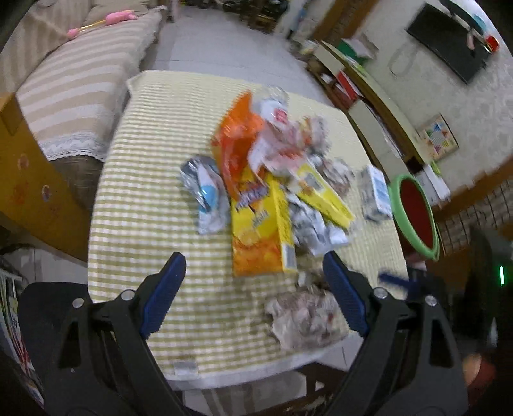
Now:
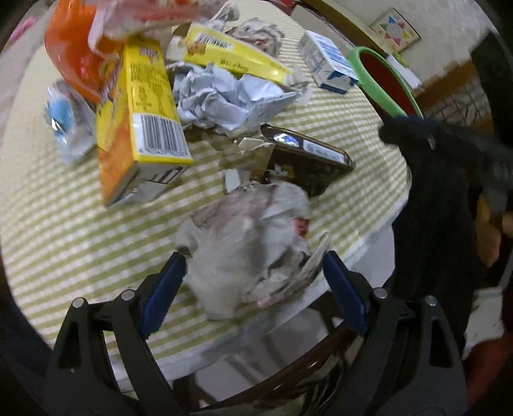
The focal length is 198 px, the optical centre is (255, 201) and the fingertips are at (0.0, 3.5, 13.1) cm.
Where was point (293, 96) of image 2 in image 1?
[350, 239]
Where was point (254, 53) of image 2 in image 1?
[335, 199]
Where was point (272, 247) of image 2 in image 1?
[314, 325]
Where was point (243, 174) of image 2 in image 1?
[308, 276]
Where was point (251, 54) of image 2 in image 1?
[333, 200]
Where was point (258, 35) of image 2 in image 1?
[340, 179]
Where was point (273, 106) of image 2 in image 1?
[339, 247]
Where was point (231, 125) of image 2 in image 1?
[314, 251]
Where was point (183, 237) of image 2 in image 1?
[271, 308]
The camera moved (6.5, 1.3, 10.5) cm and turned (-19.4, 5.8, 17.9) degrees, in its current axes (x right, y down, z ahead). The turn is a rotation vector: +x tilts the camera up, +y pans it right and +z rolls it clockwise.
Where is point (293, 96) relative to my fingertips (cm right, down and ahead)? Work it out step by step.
Same point in image 1: (350, 239)
Lens distortion: too large to triangulate
Estimated depth ≈ 11.7 cm
Right of the camera ≈ 2.5 cm
Down from the camera ≈ -7.0 cm
Offset = (right, down, depth) - fingertips = (2.5, -7.0, 11.7) - (0.0, 3.5, 13.1) = (2.5, -10.5, -1.4) cm
Is that point where the fingertips would close? no
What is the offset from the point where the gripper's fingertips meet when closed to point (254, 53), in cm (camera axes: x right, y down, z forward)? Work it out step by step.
Same point in image 1: (335, 199)
Lens distortion: too large to triangulate
Estimated depth ≈ 13.2 cm
Right of the camera ≈ -0.1 cm
Down from the camera ≈ -12.4 cm
Offset = (right, down, depth) - fingertips = (-0.1, -12.4, 13.2) - (0.0, 3.5, 13.1) = (-0.1, -15.9, 0.1) cm
Is that point where the fingertips would close? no
